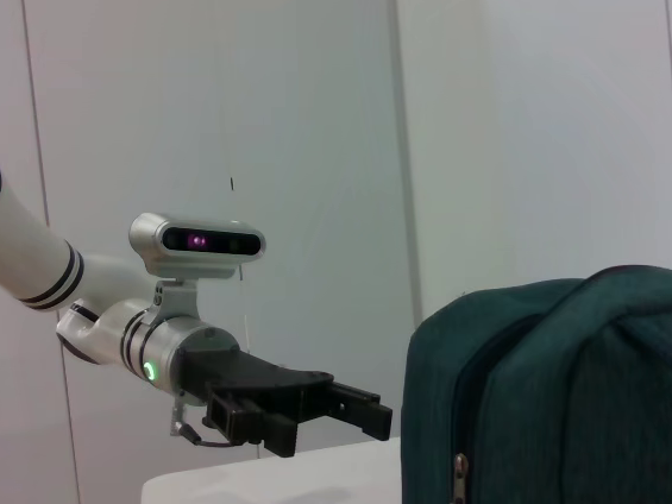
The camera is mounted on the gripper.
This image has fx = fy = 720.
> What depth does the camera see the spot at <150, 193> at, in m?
1.56 metres
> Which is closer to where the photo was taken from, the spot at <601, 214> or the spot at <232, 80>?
the spot at <601, 214>
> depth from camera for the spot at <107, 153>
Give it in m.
1.55 metres
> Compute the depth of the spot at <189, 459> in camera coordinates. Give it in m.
1.56 metres
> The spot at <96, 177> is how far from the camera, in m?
1.55 metres
